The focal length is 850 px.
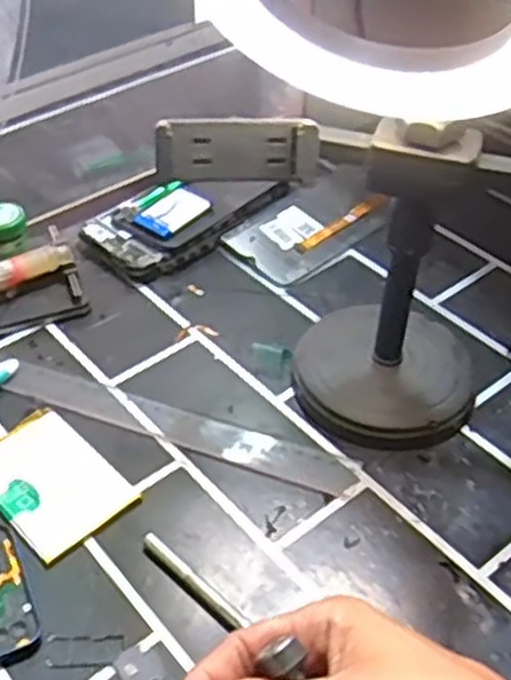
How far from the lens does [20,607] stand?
1.329 ft

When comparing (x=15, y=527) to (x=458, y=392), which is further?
(x=458, y=392)

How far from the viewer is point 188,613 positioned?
1.349 feet

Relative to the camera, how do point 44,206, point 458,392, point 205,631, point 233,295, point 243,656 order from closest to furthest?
point 243,656, point 205,631, point 458,392, point 233,295, point 44,206

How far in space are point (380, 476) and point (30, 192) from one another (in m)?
0.361

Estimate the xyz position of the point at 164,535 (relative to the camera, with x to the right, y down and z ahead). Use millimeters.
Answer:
(-48, 101, 440)

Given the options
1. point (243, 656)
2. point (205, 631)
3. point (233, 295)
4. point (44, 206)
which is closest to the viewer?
point (243, 656)

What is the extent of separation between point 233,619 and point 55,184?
38.9cm

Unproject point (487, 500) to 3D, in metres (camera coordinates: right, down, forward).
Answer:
(0.123, 0.085, 0.465)

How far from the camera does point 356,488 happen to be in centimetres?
46.8

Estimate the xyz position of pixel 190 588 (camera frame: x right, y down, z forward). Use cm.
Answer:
(-3.2, 12.2, 41.8)

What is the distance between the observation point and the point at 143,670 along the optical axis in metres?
0.305

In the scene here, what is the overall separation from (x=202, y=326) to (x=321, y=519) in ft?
0.527

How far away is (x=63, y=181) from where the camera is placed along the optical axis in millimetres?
659

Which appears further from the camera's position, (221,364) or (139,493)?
(221,364)

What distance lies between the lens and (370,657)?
300 millimetres

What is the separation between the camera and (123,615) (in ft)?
1.339

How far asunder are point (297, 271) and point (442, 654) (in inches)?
13.31

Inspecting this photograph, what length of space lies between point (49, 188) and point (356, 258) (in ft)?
0.806

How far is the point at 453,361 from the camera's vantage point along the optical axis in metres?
0.513

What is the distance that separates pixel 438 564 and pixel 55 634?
19.1 centimetres

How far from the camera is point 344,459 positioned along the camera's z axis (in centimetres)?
47.9

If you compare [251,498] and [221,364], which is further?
[221,364]
